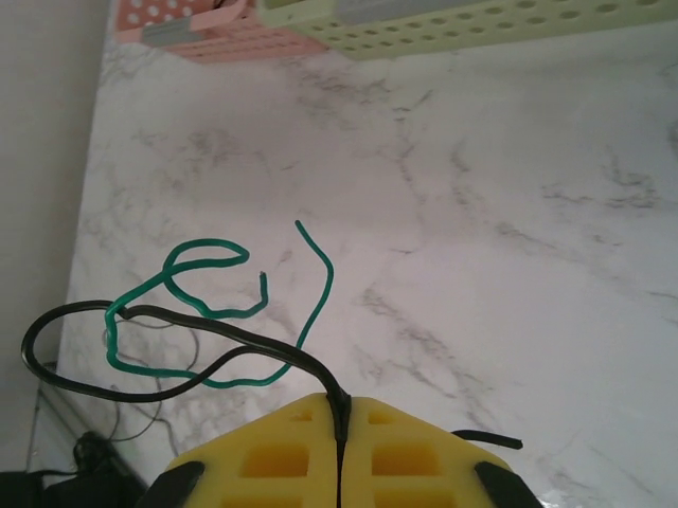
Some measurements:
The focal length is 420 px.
the spot at pixel x=520, y=328 distance from viewpoint - 215 millimeters
the spot at pixel x=55, y=450 camera range - 623 millimeters
3D distance between the spot at pixel x=183, y=25 and the spot at pixel x=152, y=15 - 136 millimeters
the spot at pixel x=77, y=70 distance from lens - 643 millimeters
estimated depth of the spot at pixel x=152, y=15 - 393 millimeters
